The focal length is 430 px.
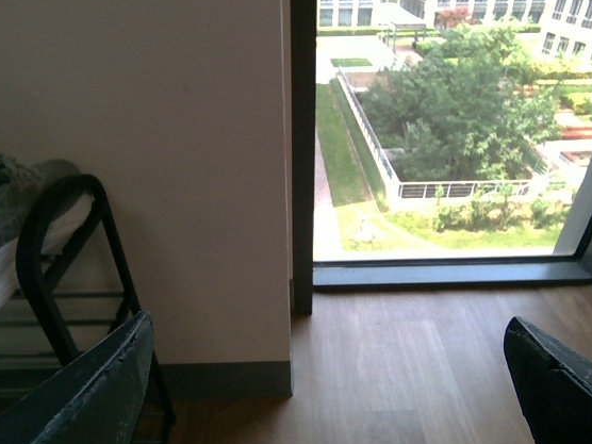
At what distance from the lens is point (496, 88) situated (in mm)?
946

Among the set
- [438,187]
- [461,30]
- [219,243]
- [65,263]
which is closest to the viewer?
[65,263]

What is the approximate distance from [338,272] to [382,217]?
0.200 metres

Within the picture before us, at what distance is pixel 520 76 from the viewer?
932mm

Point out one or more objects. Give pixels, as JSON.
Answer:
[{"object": "large floor-level window", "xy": [456, 120]}]

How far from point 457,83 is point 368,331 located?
605mm

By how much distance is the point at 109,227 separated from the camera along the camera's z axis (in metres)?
0.580

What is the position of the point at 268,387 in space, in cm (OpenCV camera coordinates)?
(-5.6, 33.9, 86.2)

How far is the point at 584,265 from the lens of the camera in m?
1.246

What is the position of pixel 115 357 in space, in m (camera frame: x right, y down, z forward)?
(-0.034, 0.026, 0.079)

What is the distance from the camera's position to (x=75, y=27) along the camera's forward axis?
475 millimetres

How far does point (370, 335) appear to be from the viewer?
1016 mm

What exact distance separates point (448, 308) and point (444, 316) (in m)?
0.038

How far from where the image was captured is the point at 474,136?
1.013m

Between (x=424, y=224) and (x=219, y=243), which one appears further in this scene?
(x=424, y=224)

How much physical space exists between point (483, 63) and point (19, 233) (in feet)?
2.975

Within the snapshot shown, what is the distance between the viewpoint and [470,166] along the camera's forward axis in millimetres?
1063
